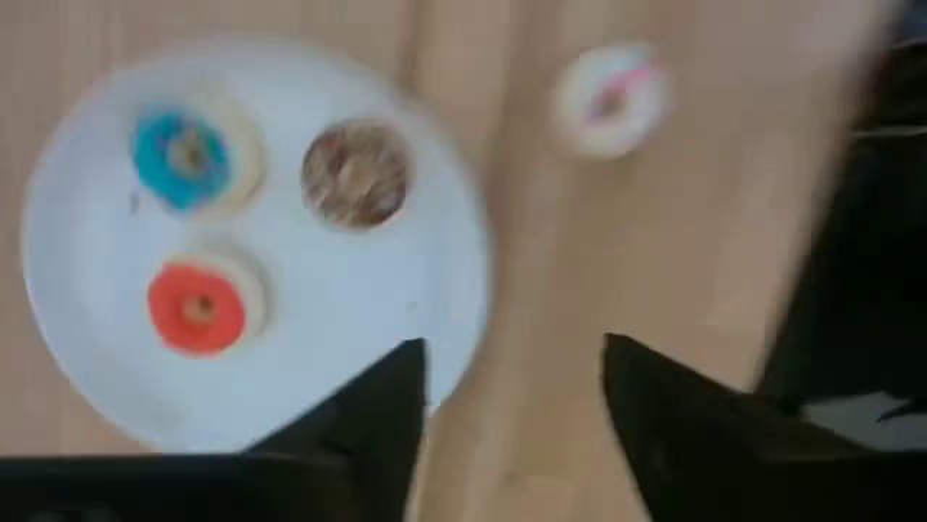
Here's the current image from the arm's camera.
Picture-wise, is the tiny red donut at pixel (194, 297) up or down from the tiny brown donut at pixel (355, 161)?
A: up
B: down
Answer:
B
To place the tiny red donut at pixel (194, 297) at the tiny brown donut at pixel (355, 161), which direction across the image would it travel, left or right?
A: right
B: left
Answer:
A
quick one: does the tiny blue donut at pixel (178, 145) move right or left to get to the tiny brown donut at pixel (355, 161)?
A: right
B: left
Answer:
A
